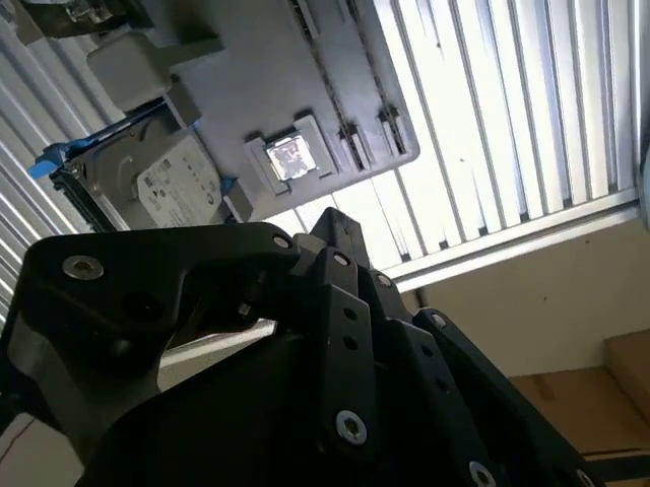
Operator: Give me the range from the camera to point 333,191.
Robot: 36.6 cm, roughly.
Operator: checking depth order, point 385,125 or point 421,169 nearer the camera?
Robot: Looks like point 385,125.
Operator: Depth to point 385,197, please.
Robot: Estimated at 37.9 cm.
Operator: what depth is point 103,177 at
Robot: Close to 22.2 cm.
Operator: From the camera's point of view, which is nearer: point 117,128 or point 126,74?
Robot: Going with point 126,74.
